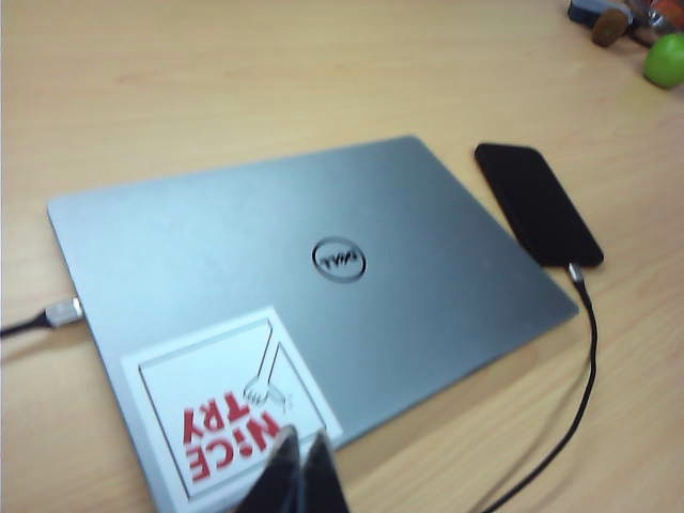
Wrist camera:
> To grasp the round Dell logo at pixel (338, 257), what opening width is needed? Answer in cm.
4.0 centimeters
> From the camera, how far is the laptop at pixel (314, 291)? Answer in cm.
32.6 centimeters
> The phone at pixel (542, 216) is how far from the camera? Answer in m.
0.467 meters
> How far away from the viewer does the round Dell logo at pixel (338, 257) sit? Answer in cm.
35.1 centimeters
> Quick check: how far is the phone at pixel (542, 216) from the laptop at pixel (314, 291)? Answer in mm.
259 millimeters
